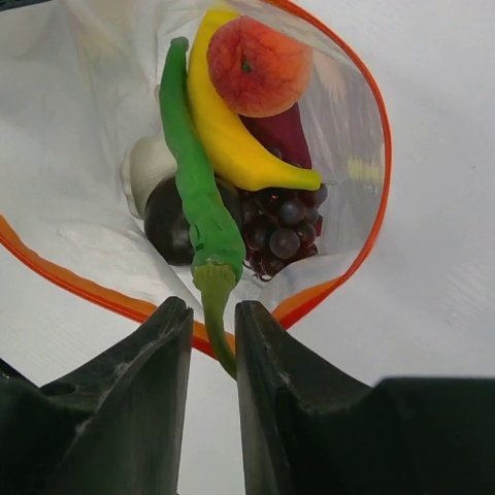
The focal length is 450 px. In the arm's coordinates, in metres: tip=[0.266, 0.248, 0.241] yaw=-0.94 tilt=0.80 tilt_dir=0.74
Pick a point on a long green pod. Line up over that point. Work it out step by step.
Long green pod: at (215, 234)
Going straight down, the gripper lands at: (214, 295)
Error right in the picture ~ -0.004 m
Error up in the picture ~ 0.020 m
Picture right, in the arm's axes = (cos(yaw), sin(yaw)) = (cos(-0.94), sin(-0.94)) = (0.590, -0.808)
Picture up, in the arm's axes = (-sin(yaw), cos(yaw)) = (0.808, 0.590)
Move = error right * picture right + error up * picture up = -0.004 * (0.590, -0.808) + 0.020 * (0.808, 0.590) = (0.014, 0.015) m
New position = tip + move = (0.266, 0.248) + (0.014, 0.015) = (0.280, 0.263) m
Distance to move = sqrt(0.014**2 + 0.015**2) = 0.021 m
Lined up already (within 0.02 m)? 0.021 >= 0.02, so no
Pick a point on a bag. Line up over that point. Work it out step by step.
Bag: at (51, 66)
Going straight down, the gripper lands at: (214, 295)
Error right in the picture ~ -0.167 m
Error up in the picture ~ 0.151 m
Picture right, in the arm's axes = (cos(yaw), sin(yaw)) = (cos(-0.94), sin(-0.94)) = (0.590, -0.808)
Picture up, in the arm's axes = (-sin(yaw), cos(yaw)) = (0.808, 0.590)
Move = error right * picture right + error up * picture up = -0.167 * (0.590, -0.808) + 0.151 * (0.808, 0.590) = (0.023, 0.224) m
New position = tip + move = (0.266, 0.248) + (0.023, 0.224) = (0.289, 0.472) m
Distance to move = sqrt(0.023**2 + 0.224**2) = 0.225 m
Lined up already (within 0.02 m)? 0.225 >= 0.02, so no
